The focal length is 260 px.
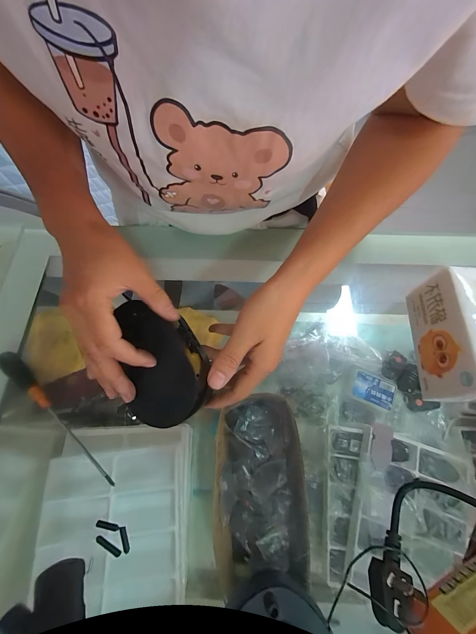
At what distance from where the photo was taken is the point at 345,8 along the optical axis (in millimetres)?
114

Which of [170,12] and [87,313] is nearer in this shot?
[170,12]

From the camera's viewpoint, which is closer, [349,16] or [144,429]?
[349,16]

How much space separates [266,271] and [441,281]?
185 millimetres

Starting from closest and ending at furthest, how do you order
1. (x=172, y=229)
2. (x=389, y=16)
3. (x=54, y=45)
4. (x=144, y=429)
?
(x=389, y=16) → (x=54, y=45) → (x=172, y=229) → (x=144, y=429)

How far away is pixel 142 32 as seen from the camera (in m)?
0.128

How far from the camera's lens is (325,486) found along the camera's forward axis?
18.59 inches

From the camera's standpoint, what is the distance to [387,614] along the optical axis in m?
0.189

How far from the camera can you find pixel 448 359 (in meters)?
0.230

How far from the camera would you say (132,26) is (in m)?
0.127

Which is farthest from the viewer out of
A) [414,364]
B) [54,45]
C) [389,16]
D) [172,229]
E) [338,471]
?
[414,364]

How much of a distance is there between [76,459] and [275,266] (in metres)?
0.392

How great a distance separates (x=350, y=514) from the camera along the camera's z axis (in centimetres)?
43.9

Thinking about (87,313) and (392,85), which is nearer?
(392,85)

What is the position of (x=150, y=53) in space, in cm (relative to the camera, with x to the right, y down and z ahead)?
(-4.6, -13.8, 13.5)

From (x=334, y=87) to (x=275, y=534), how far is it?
0.549 metres

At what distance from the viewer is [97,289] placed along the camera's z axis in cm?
19.0

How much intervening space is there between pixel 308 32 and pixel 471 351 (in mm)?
245

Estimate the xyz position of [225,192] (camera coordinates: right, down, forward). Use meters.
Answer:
(-0.010, -0.103, 0.213)

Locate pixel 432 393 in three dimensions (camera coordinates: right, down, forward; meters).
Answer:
(0.188, 0.073, 0.249)

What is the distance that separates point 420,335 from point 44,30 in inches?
14.13

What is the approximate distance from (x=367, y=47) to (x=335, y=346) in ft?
1.671

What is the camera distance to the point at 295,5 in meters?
0.116
